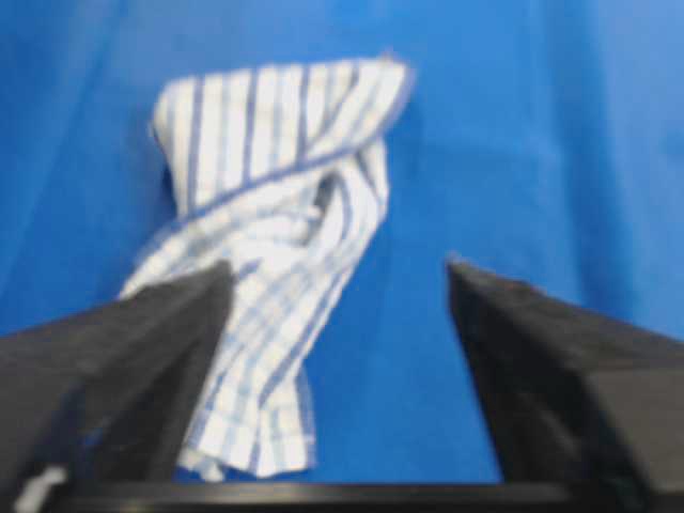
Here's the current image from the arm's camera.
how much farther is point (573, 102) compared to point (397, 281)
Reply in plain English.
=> The depth of point (573, 102) minus the depth of point (397, 281) comes out to 0.074m.
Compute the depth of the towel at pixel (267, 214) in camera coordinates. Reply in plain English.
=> Seen from the camera, the towel at pixel (267, 214) lies at a depth of 0.324m.
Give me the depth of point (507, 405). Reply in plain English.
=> The camera is separated from point (507, 405) by 0.132m.
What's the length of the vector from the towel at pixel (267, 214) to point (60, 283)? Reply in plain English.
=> The distance separating the towel at pixel (267, 214) and point (60, 283) is roughly 0.106m.
